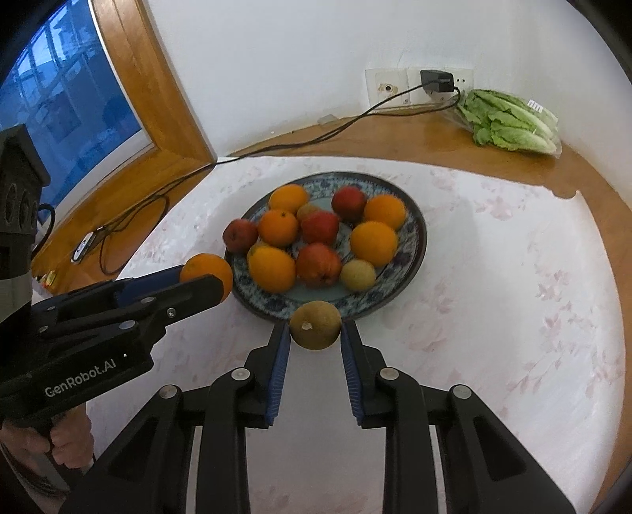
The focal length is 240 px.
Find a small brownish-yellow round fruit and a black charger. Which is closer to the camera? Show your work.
Small brownish-yellow round fruit: at (315, 325), depth ≈ 11.6 cm
Black charger: at (437, 85), depth ≈ 31.5 cm
Depths: 11.6 < 31.5
Answer: small brownish-yellow round fruit
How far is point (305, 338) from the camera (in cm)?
11.7
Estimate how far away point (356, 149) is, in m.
0.327
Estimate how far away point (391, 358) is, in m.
0.146
